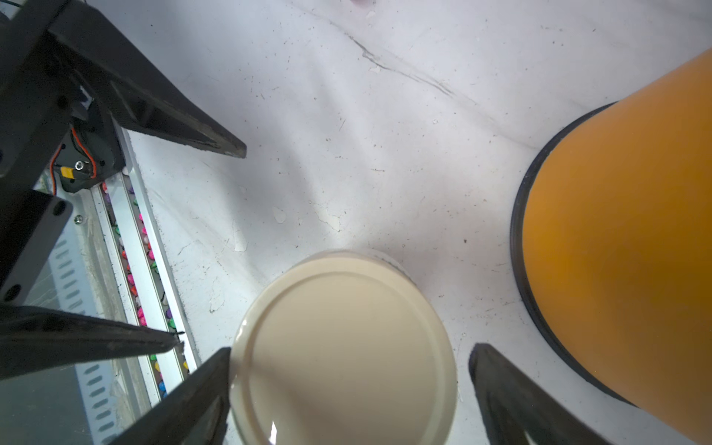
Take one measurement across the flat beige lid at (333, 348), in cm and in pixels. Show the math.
True span ≈ 7.7 cm
Edge pixels: (232, 348), (451, 348)
Span in pixels = 451 - 232 = 219 px
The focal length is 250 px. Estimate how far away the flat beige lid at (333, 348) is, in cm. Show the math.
Distance from the camera = focal length × true span / span in pixels = 250 × 7.7 / 219 = 8.8 cm
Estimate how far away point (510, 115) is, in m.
0.223
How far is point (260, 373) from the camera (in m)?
0.089
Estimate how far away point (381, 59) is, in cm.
24.4
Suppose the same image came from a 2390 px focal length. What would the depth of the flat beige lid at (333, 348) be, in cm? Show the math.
Distance from the camera = focal length × true span / span in pixels = 2390 × 7.7 / 219 = 84.0 cm
